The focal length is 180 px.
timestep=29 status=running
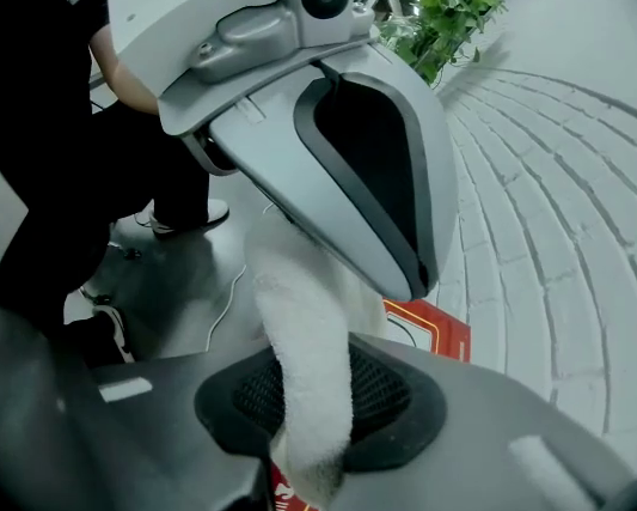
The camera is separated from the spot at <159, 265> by 56.8 cm.
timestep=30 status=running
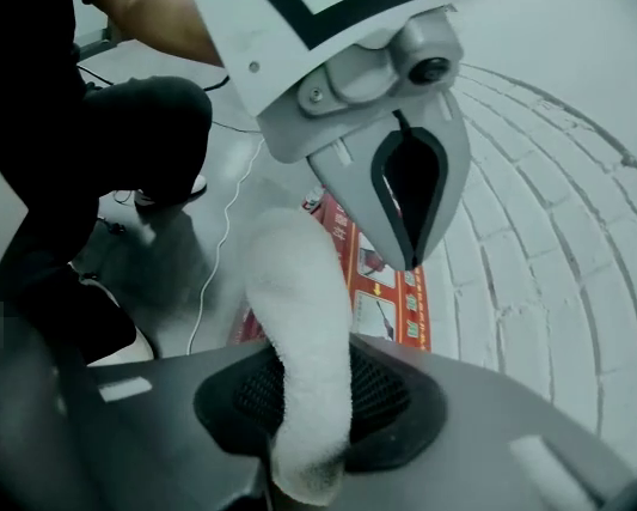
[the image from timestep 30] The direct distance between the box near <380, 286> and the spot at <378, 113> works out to 17.4 cm.
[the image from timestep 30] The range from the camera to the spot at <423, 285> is 24.4 cm.
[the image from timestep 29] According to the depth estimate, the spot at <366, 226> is 6.8 cm from the camera.
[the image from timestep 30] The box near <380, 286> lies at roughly 20.1 cm from the camera.
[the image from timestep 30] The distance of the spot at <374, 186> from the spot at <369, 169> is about 1.0 cm.
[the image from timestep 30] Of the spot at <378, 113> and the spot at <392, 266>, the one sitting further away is the spot at <392, 266>.
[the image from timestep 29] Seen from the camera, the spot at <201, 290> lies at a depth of 59.9 cm.
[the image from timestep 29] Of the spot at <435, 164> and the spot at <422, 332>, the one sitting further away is the spot at <422, 332>.
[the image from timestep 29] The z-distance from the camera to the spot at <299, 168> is 6.4 cm.
